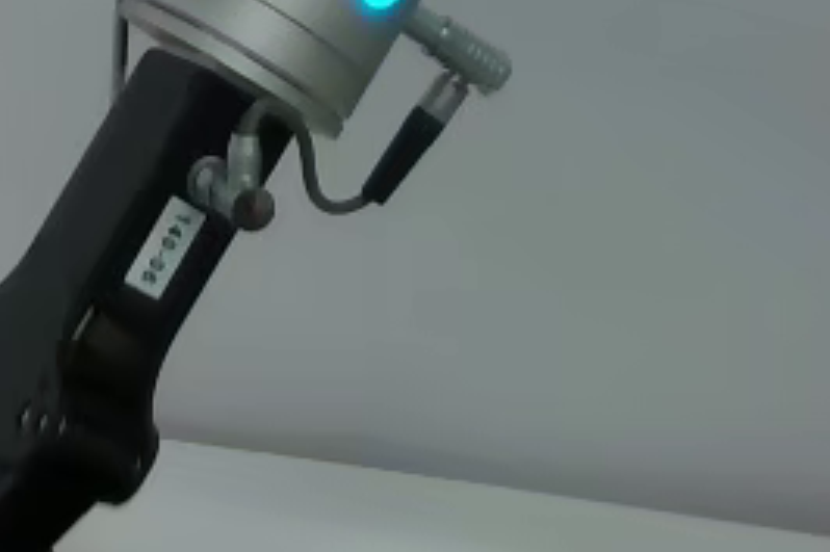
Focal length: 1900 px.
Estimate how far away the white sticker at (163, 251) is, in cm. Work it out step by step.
Real size: about 2.4 cm
Opposite edges: (140, 292), (190, 206)
Apparent size = sqrt((190 - 140)^2 + (292 - 206)^2) = 99 px
Distance = focal length * real size / apparent size = 1900 * 2.4 / 99 = 46.1 cm
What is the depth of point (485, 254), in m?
0.79
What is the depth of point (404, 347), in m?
0.81
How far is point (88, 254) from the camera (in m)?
0.45
